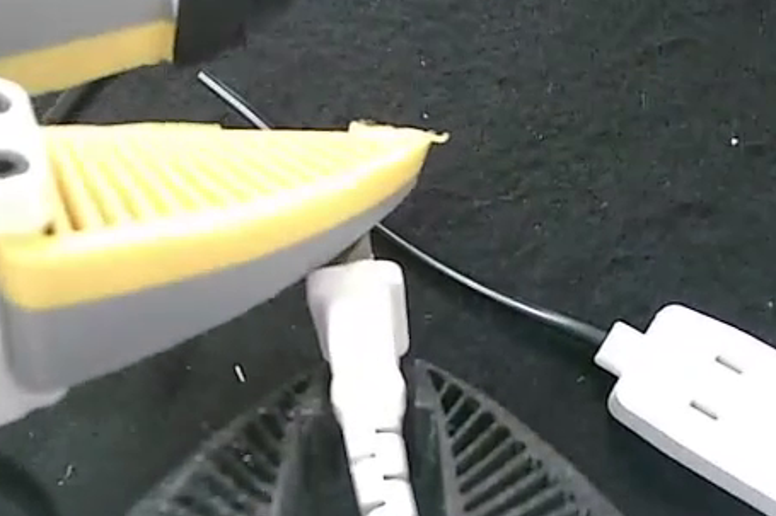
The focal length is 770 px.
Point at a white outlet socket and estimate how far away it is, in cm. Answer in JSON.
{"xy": [741, 412], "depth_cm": 16.3}
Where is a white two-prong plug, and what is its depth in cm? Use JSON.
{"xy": [362, 351], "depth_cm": 11.9}
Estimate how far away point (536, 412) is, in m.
0.185
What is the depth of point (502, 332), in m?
0.193
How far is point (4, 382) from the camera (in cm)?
8.8
